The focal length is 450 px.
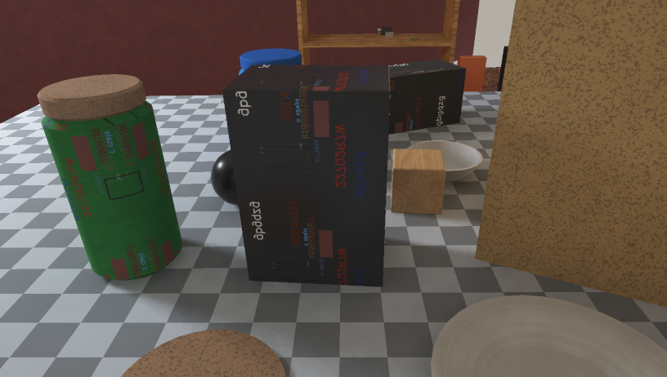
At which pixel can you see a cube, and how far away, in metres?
[418, 181], 0.411 metres

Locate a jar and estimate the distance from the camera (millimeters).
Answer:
(113,173), 303 millimeters

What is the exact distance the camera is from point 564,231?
1.050 feet

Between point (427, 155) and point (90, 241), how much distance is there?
0.977ft

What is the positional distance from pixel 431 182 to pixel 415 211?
1.37 inches

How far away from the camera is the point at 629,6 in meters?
0.248

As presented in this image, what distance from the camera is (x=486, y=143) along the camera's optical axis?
0.580 metres

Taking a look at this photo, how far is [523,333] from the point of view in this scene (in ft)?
0.924

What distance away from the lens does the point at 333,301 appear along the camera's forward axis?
0.323 meters

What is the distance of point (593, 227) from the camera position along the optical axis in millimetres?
309

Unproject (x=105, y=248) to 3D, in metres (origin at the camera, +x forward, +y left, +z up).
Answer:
(0.328, 0.167, -0.044)

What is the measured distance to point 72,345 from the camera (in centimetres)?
29.2

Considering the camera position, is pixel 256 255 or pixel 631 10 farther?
pixel 256 255

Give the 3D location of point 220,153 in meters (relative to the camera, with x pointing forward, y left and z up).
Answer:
(0.568, 0.144, 0.044)

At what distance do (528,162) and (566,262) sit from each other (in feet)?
0.275

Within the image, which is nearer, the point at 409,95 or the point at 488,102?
the point at 409,95

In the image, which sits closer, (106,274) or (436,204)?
(106,274)

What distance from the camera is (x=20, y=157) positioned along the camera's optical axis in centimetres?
57.2

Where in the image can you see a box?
[425,95]
